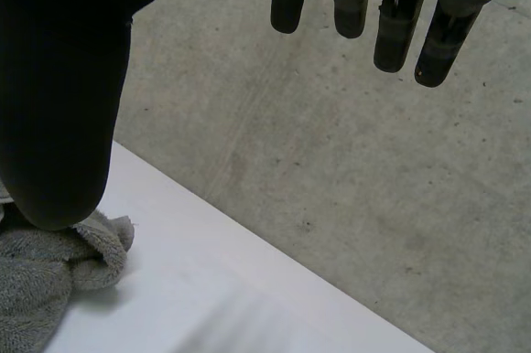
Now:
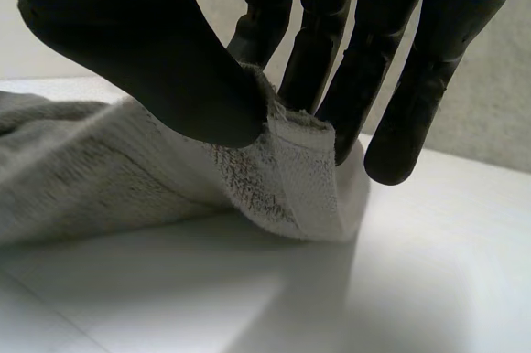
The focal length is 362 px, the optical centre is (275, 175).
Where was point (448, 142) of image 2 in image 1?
[307, 257]
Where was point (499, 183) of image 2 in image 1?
[330, 309]
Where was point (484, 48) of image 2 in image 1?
[350, 200]
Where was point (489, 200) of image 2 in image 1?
[317, 329]
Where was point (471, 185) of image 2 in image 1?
[311, 308]
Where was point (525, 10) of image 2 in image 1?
[381, 185]
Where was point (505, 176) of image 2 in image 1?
[337, 302]
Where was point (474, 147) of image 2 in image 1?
[324, 268]
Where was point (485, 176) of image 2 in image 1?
[323, 300]
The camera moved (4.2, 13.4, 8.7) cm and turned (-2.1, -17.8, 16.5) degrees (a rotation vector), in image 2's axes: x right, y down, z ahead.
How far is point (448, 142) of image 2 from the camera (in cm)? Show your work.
Match in image 1: (307, 257)
Lens distortion: small
Corrected for the turn = (307, 257) rotated by (2.1, 17.8, -16.5) degrees = (448, 219)
Parallax in y = 219 - 142 = 77 px
Pixels from centre = 219 - 175 = 44 px
Depth = (focal length · move down - pixels from centre · move ahead) / parallax = (362 · 13.4 - 44 · 8.7) / 77 = (4850.8 - 382.8) / 77 = 4468 / 77 = 58.0 cm
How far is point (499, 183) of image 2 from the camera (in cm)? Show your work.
Match in image 1: (330, 309)
Lens distortion: small
Corrected for the turn = (330, 309) rotated by (2.1, 17.8, -16.5) degrees = (492, 269)
Parallax in y = 269 - 183 = 86 px
Pixels from centre = 269 - 175 = 94 px
Depth = (focal length · move down - pixels from centre · move ahead) / parallax = (362 · 13.4 - 94 · 8.7) / 86 = (4850.8 - 817.8) / 86 = 4033 / 86 = 46.9 cm
